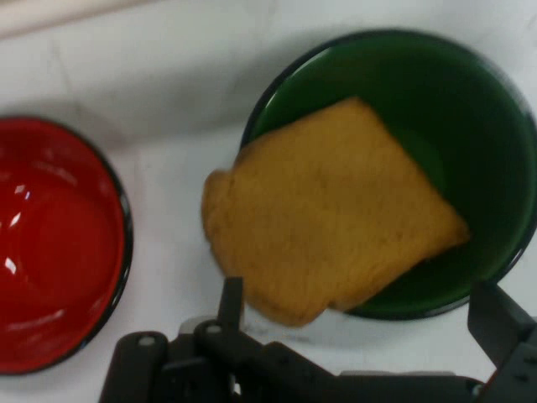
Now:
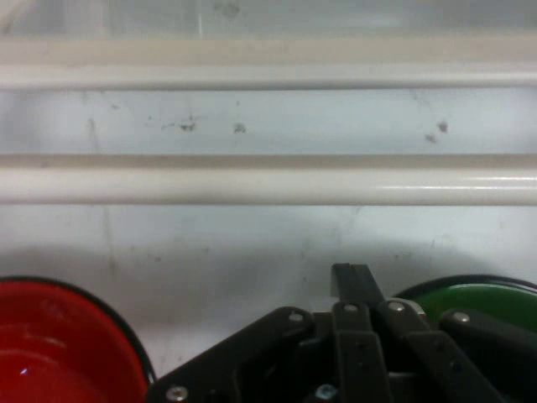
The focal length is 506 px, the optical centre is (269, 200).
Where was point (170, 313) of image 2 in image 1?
[132, 134]
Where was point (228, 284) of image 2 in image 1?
[174, 101]
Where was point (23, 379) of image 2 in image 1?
[31, 204]
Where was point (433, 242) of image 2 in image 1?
[342, 24]
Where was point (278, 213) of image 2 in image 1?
[205, 30]
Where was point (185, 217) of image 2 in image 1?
[126, 53]
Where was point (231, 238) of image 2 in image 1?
[168, 61]
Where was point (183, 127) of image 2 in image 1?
out of view
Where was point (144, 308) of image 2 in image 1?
[111, 135]
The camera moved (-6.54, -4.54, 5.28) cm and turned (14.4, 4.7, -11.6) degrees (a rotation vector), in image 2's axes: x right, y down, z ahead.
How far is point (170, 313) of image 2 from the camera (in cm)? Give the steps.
Match in image 1: (132, 134)
Lens distortion: small
Without the rotation = (132, 134) rotated by (-14.4, -4.7, 11.6) degrees = (91, 230)
Parallax in y = 230 - 313 = -83 px
Pixels from centre = 230 - 200 = 30 px
Depth = (focal length * move down - pixels from centre * move ahead) / parallax = (506 * (-4.54) - 30 * 5.28) / (-83) = (-2297.24 - 158.4) / (-83) = -2455.64 / (-83) = 29.6 cm
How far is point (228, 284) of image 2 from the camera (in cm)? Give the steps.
Match in image 1: (174, 101)
Lens distortion: small
Without the rotation = (174, 101) rotated by (-14.4, -4.7, 11.6) degrees = (142, 207)
Parallax in x = 142 - 228 = -86 px
Pixels from centre = 142 - 269 = -127 px
Depth = (focal length * move right - pixels from centre * move ahead) / parallax = (506 * (-6.54) - (-127) * 5.28) / (-86) = (-3309.24 - (-670.56)) / (-86) = -2638.68 / (-86) = 30.7 cm
